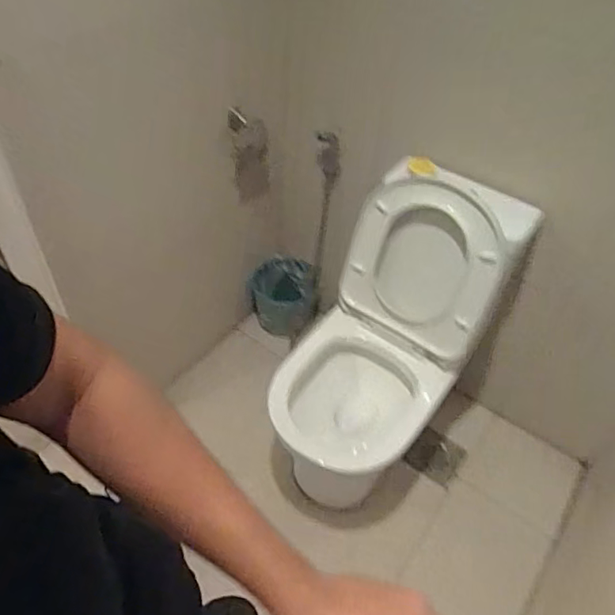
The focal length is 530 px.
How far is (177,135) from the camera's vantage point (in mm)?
1492

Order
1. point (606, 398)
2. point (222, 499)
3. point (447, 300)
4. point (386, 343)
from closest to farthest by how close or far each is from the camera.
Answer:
point (222, 499) → point (447, 300) → point (386, 343) → point (606, 398)

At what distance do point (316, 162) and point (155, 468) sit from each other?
131.8 centimetres

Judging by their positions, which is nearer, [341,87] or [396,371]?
[341,87]

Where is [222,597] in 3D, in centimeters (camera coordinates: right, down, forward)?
(-21.6, 72.9, 135.1)

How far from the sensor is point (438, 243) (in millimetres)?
1284

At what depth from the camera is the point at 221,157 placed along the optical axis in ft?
5.020

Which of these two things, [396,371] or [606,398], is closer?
[396,371]

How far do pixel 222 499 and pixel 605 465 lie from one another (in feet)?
5.397

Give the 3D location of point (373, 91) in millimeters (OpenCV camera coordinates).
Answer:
(163, -538, 1321)

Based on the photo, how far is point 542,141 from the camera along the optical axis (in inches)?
49.55

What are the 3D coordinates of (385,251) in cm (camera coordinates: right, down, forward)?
(20.0, -14.6, 138.8)

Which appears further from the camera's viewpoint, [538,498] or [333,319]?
[538,498]

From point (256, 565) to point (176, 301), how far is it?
1201 mm

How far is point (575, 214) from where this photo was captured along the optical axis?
1.389 metres

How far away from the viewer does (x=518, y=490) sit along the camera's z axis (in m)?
1.750

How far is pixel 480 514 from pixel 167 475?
1578mm

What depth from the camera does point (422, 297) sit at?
137.9 cm

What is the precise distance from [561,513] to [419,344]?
756 mm

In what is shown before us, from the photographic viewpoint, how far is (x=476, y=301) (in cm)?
129.2

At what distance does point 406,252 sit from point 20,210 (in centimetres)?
88.1

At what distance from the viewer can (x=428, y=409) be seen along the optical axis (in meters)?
1.500

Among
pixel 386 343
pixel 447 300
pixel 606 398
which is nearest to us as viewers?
pixel 447 300
